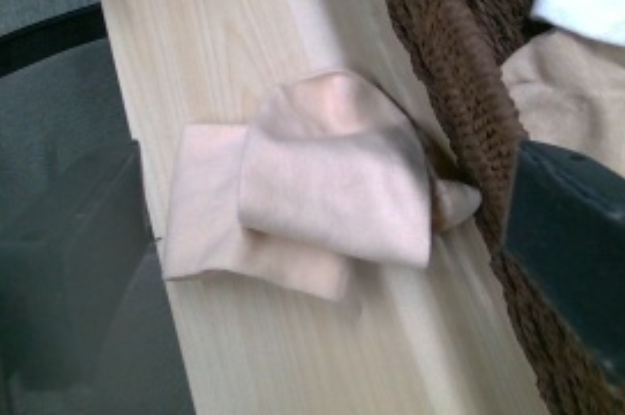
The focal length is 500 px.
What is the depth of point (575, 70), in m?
0.227
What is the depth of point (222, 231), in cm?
22.9
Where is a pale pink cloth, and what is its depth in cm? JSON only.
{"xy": [312, 178], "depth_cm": 21.2}
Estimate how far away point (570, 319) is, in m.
0.079
